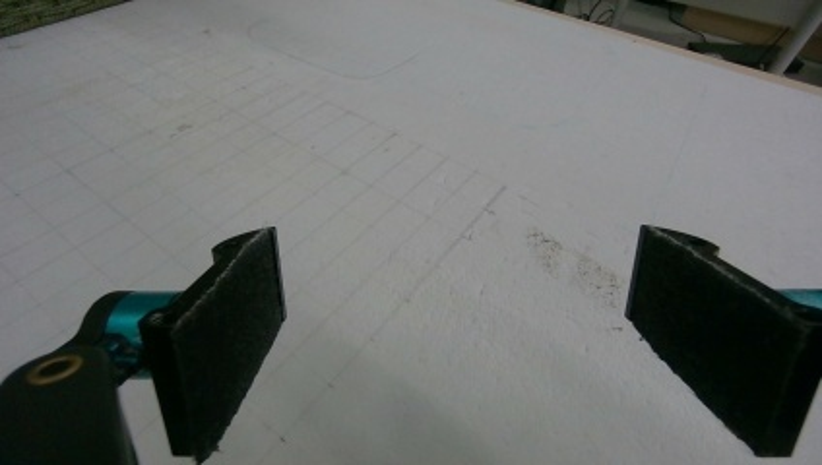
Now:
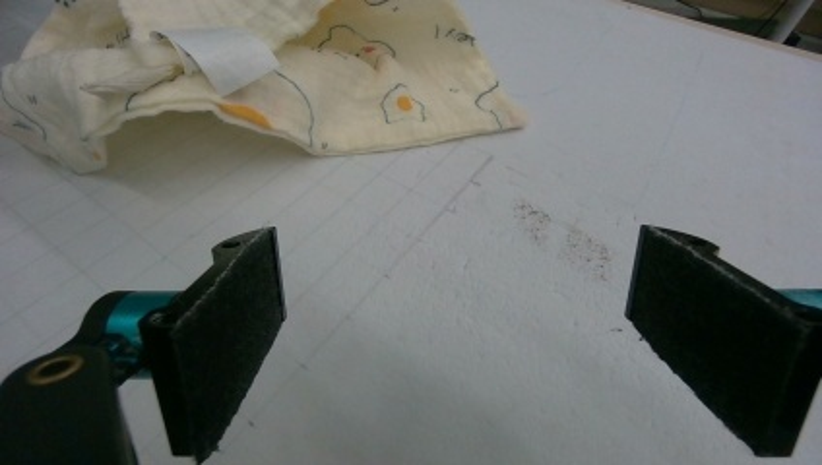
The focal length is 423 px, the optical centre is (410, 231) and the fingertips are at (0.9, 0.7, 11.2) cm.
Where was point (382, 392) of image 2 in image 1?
[405, 411]
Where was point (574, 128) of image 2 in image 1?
[584, 160]
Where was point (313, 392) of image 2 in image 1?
[340, 410]
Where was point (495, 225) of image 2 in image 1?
[509, 253]
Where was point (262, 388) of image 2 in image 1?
[292, 406]
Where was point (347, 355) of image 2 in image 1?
[372, 375]
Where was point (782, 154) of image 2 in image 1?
[784, 185]
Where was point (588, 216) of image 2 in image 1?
[597, 244]
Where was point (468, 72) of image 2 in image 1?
[482, 104]
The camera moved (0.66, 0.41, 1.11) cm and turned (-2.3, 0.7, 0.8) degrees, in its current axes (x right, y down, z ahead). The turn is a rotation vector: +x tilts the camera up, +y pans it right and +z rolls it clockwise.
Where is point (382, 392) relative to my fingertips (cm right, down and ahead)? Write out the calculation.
Same point in image 1: (405, 411)
Lens distortion: small
Corrected for the turn = (405, 411) rotated by (2.3, -0.7, -0.8) degrees = (402, 391)
Disparity in x = 402 - 382 = 20 px
Pixels from centre = 402 - 410 = -8 px
Depth = (focal length · move right - pixels from centre · move ahead) / disparity = (423 · 0.66 - (-8) · 1.11) / 20 = (279.18 - (-8.88)) / 20 = 288.06 / 20 = 14.4 cm
Right of the camera = (x - centre x) · depth / focal length = (382 - 410) · 14.4 / 423 = -1.0 cm
Down from the camera = (y - centre y) · depth / focal length = (392 - 231) · 14.4 / 423 = 5.5 cm
Offset = (right, down, depth) - fingertips = (-1.0, 5.5, 14.4) - (0.9, 0.7, 11.2) = (-1.9, 4.8, 3.2) cm
Between the fingers? no
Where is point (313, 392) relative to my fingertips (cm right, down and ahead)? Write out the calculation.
Same point in image 1: (340, 410)
Lens distortion: small
Corrected for the turn = (340, 410) rotated by (2.3, -0.7, -0.8) degrees = (338, 392)
Disparity in x = 338 - 313 = 25 px
Pixels from centre = 338 - 410 = -72 px
Depth = (focal length · move right - pixels from centre · move ahead) / disparity = (423 · 0.66 - (-72) · 1.11) / 25 = (279.18 - (-79.92)) / 25 = 359.1 / 25 = 14.4 cm
Right of the camera = (x - centre x) · depth / focal length = (313 - 410) · 14.4 / 423 = -3.3 cm
Down from the camera = (y - centre y) · depth / focal length = (392 - 231) · 14.4 / 423 = 5.5 cm
Offset = (right, down, depth) - fingertips = (-3.3, 5.5, 14.4) - (0.9, 0.7, 11.2) = (-4.2, 4.8, 3.2) cm
Between the fingers? no
